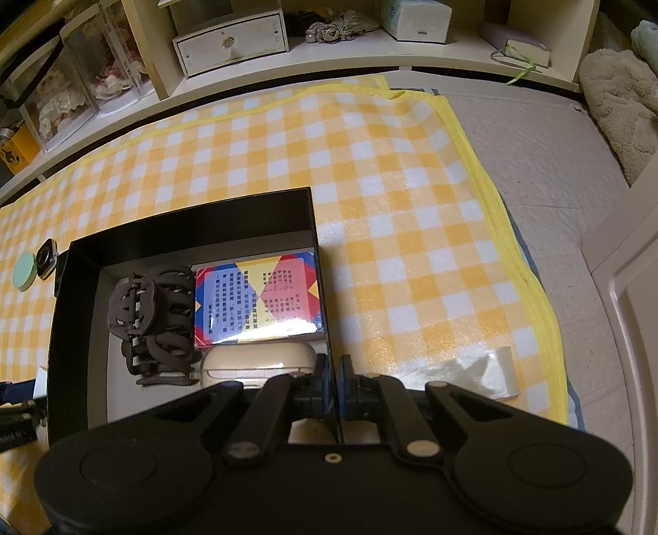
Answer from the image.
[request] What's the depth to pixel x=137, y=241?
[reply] 0.19 m
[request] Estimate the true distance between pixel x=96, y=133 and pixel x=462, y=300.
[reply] 0.57 m
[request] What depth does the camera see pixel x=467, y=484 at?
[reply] 0.04 m
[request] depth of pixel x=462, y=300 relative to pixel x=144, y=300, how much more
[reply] 0.03 m
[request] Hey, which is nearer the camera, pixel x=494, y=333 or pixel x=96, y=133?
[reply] pixel x=494, y=333
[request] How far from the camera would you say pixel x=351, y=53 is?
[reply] 0.35 m
